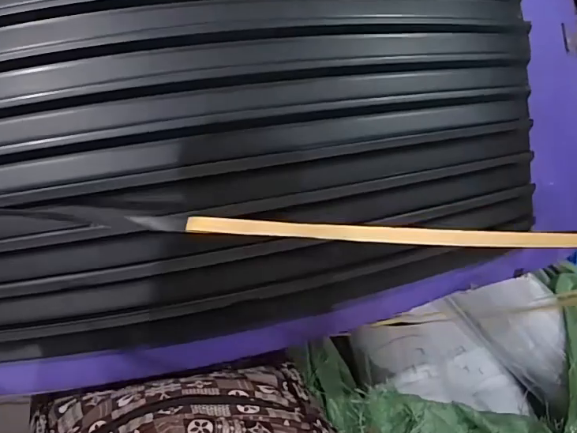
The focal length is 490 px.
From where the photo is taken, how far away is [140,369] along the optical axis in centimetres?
46.0

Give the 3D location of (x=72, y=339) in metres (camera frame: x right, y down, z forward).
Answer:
(-0.192, 0.116, 0.402)

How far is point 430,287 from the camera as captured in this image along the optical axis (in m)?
0.550

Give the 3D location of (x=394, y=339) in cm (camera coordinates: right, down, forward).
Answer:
(26.5, 29.8, 114.7)

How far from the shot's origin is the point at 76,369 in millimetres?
428

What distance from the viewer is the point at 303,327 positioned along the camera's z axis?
0.512m

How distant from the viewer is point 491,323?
1.147 metres

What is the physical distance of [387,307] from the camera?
54.3 centimetres

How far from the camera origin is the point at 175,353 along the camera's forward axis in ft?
1.522

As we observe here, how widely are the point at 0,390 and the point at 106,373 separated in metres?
0.113

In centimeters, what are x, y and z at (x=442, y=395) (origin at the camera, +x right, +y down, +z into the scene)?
(38.7, 43.1, 108.7)

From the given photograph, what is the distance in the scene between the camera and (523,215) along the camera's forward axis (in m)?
0.575

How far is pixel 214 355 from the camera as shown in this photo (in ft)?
1.602
